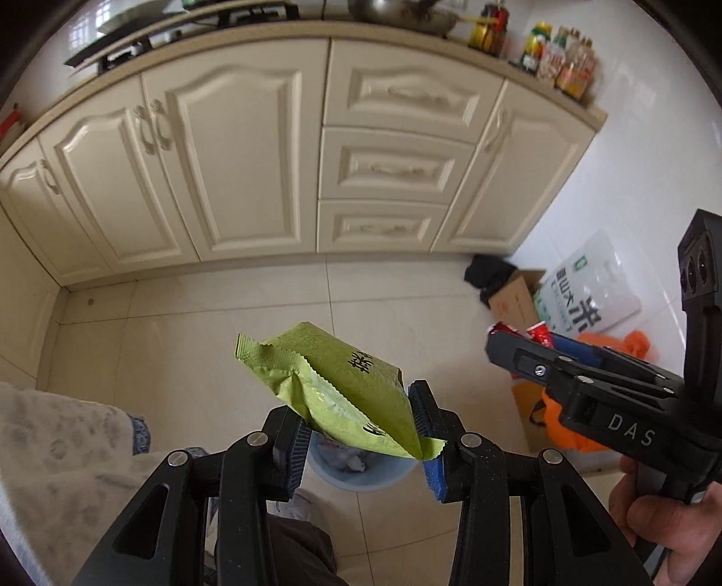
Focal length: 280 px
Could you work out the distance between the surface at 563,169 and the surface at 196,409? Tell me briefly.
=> Straight-line distance, the surface at 563,169 to the surface at 196,409: 1340mm.
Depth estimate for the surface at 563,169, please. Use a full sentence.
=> The surface at 563,169 is at a depth of 655mm.
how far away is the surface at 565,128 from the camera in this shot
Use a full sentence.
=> By my estimate, the surface at 565,128 is 517mm from the camera.
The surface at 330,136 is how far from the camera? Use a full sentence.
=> The surface at 330,136 is at a depth of 558mm.
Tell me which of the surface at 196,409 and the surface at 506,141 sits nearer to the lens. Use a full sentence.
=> Of the surface at 196,409 and the surface at 506,141, the one in front from the camera's view is the surface at 506,141.
